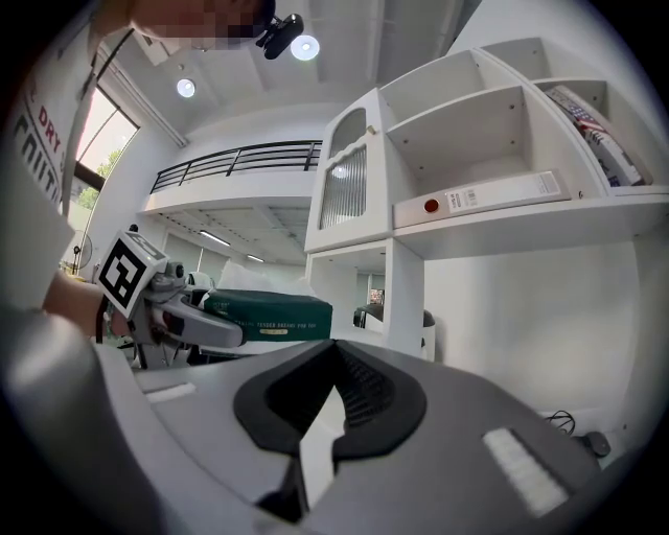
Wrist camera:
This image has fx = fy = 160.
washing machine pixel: No washing machine in view
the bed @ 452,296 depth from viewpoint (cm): No bed in this image
viewer distance to the surface at 402,302 (cm): 31
estimated depth of the surface at 303,160 (cm): 234
